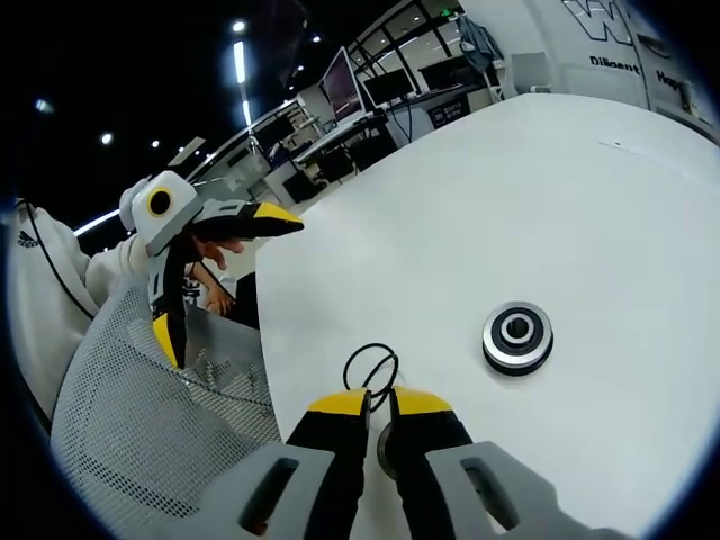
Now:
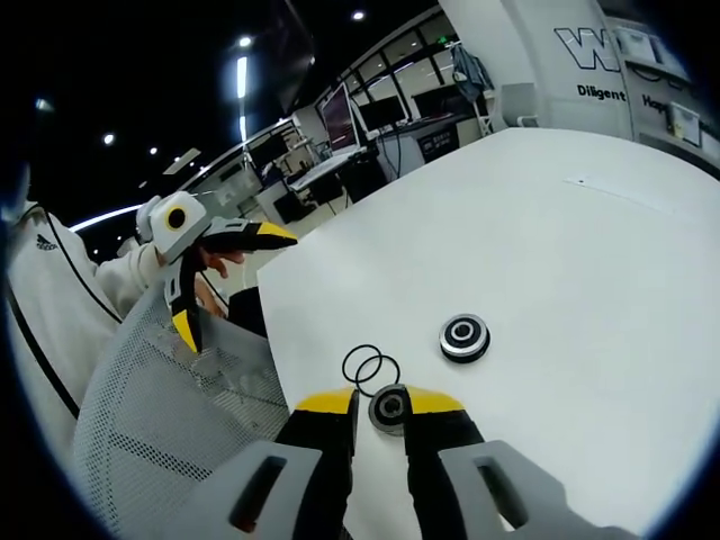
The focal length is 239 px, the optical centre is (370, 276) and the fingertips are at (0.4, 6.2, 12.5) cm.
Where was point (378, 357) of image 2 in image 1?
[392, 357]
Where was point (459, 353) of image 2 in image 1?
[513, 364]
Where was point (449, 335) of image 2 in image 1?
[498, 335]
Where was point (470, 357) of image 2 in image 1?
[529, 368]
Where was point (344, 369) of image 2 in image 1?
[348, 369]
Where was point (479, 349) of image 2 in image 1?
[541, 357]
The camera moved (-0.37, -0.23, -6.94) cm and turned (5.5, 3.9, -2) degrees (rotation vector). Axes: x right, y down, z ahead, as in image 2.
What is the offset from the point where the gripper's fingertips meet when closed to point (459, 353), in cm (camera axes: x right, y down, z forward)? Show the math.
Match in image 1: (513, 364)
Lens distortion: too large to triangulate
Depth by eye ≈ 17.2 cm
Right of the camera ≈ 7.0 cm
Down from the camera ≈ 6.1 cm
From the fingertips = (right, down, depth) − fingertips = (7.0, 6.1, 17.2) − (0.4, 6.2, 12.5) = (6.6, -0.1, 4.7) cm
Between the fingers? no
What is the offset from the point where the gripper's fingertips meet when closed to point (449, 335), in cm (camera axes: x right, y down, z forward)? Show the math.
Match in image 1: (498, 335)
Lens distortion: too large to triangulate
Depth by eye ≈ 18.7 cm
Right of the camera ≈ 6.6 cm
Down from the camera ≈ 5.0 cm
From the fingertips = (right, down, depth) − fingertips = (6.6, 5.0, 18.7) − (0.4, 6.2, 12.5) = (6.2, -1.2, 6.2) cm
Between the fingers? no
